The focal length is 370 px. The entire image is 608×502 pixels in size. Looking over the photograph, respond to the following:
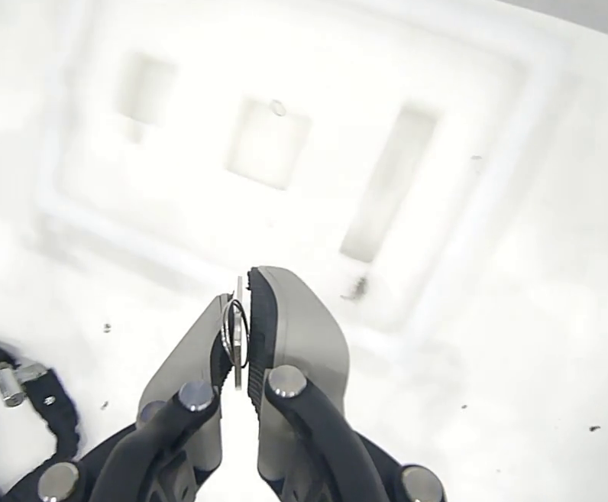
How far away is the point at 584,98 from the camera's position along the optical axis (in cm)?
25.1

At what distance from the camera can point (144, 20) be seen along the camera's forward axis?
0.25 meters

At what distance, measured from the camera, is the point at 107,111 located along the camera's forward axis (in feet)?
0.84

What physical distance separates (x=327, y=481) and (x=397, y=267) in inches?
7.88

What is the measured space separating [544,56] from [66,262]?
1.264 ft

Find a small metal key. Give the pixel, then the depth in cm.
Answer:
(239,334), 10.3 cm

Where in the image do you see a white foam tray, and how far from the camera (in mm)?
[310,41], 239 mm

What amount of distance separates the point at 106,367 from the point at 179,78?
259mm

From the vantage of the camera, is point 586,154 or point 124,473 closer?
point 124,473

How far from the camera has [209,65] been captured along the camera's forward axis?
0.25 m

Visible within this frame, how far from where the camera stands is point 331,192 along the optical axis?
0.25 meters

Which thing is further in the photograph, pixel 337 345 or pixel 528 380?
pixel 528 380

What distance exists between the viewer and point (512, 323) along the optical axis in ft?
0.89

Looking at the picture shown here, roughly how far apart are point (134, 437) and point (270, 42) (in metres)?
0.24

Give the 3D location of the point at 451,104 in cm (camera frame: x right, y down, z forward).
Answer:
(8.8, -8.8, 23.8)

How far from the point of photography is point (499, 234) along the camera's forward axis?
267 millimetres

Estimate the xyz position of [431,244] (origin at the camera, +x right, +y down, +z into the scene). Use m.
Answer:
(0.083, -0.004, 0.251)

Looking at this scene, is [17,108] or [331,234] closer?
[331,234]

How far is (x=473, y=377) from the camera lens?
0.28 meters
